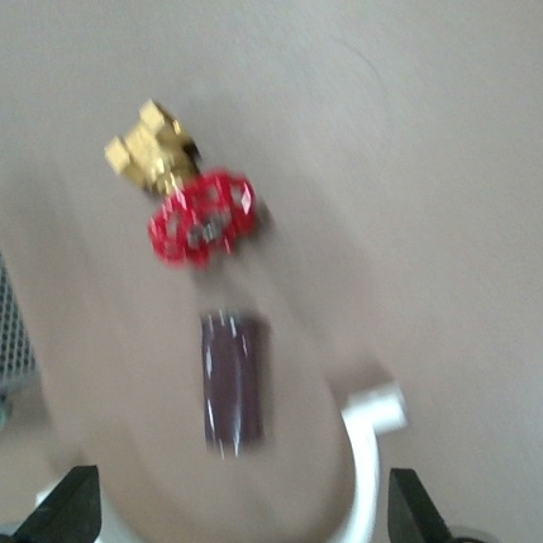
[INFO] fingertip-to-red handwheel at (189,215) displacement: left 2 cm, then up 10 cm, then forward 5 cm
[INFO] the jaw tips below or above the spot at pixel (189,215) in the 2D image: below
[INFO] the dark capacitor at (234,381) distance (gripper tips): 7 cm
